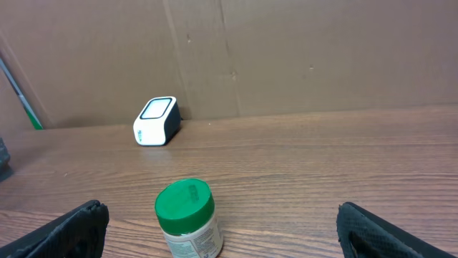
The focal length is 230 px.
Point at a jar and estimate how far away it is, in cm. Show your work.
Position in the image: (184, 203)
Endpoints: (161, 228), (215, 214)
Size in the image = sqrt((215 - 161)**2 + (228 - 214)**2) = 56 px
Physical size ~ 6.1 cm
Depth = focal length * physical size / size in the image = 230 * 6.1 / 56 = 25.1 cm
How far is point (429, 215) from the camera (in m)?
0.28
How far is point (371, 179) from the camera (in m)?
0.35
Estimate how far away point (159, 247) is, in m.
0.31
